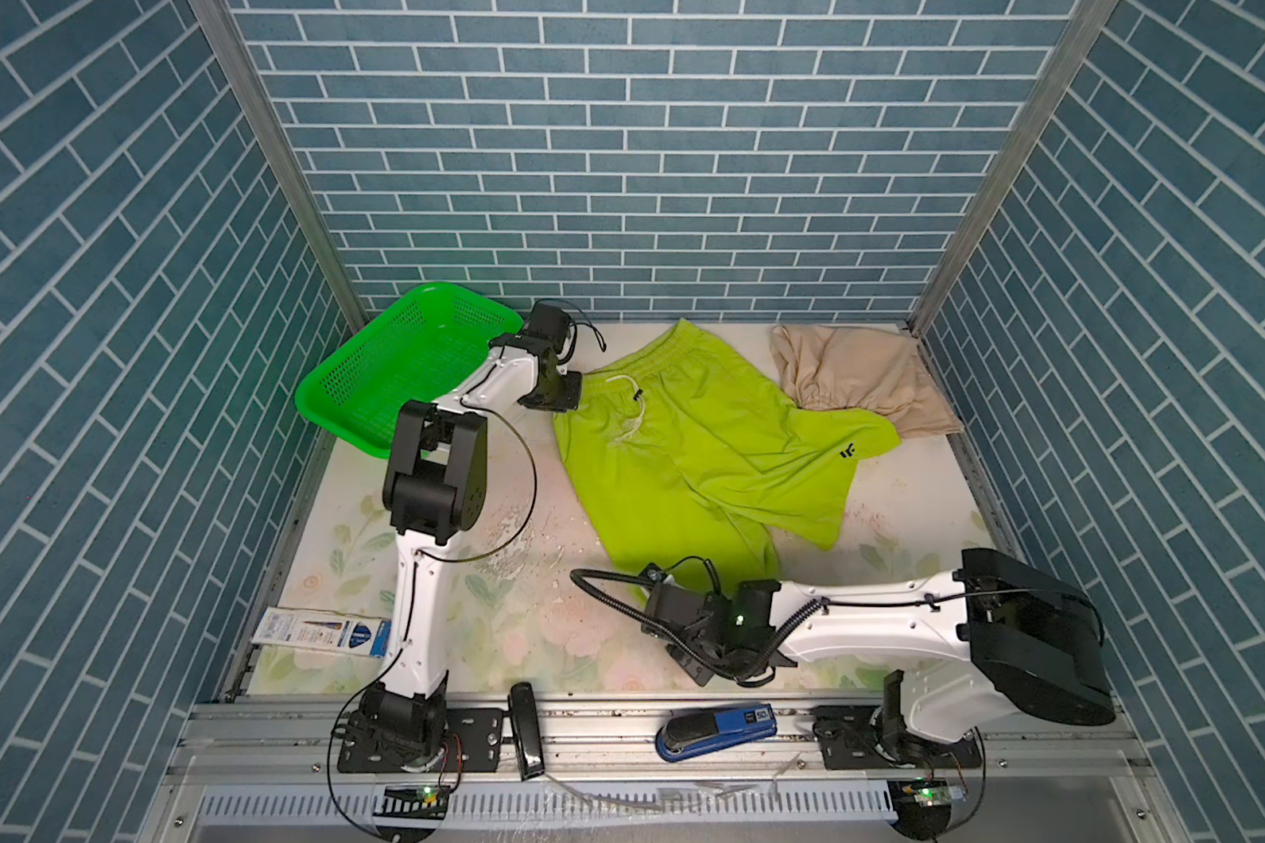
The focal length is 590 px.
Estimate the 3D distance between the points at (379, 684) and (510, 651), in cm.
21.5
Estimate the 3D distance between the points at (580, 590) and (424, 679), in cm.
19.7
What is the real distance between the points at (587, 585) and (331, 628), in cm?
44.1
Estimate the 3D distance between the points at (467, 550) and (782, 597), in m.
0.534
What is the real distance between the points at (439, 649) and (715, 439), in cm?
56.1
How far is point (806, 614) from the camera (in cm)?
53.0
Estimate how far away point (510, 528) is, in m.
0.952
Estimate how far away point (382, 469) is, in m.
1.025
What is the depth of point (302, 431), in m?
1.071
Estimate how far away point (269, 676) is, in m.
0.809
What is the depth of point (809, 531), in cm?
93.3
